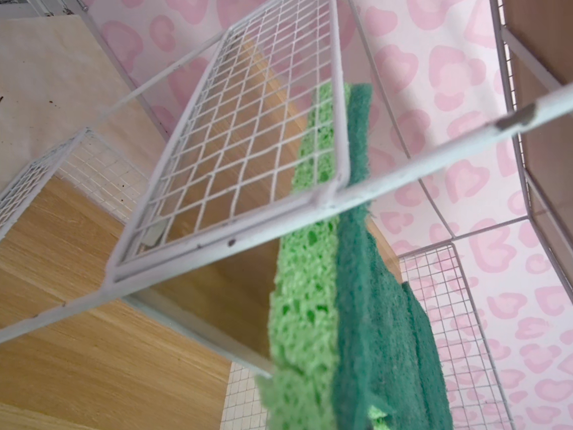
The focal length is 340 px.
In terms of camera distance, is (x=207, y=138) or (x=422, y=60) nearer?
(x=207, y=138)

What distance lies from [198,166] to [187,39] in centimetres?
39.8

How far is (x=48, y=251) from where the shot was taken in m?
0.322

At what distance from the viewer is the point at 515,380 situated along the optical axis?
2.061ft

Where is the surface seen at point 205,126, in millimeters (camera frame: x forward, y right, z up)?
(149, -34, 36)

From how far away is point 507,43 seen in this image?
0.692 ft

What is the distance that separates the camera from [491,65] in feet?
1.256

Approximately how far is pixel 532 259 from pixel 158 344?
545mm

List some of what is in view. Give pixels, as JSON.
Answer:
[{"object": "dark green sponge", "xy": [352, 319]}]

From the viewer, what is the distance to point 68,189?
1.155ft

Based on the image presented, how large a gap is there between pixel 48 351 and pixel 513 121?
354mm

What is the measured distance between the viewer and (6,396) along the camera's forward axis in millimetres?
270

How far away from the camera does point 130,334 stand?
1.179 feet

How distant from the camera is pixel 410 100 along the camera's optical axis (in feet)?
1.401

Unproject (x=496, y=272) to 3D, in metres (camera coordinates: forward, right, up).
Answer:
(0.526, 0.351, -0.090)

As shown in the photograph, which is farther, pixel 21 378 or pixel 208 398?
pixel 208 398

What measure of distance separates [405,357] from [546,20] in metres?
0.212

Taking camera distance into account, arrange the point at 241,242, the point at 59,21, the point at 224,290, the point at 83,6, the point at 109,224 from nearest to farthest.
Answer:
1. the point at 241,242
2. the point at 224,290
3. the point at 109,224
4. the point at 59,21
5. the point at 83,6
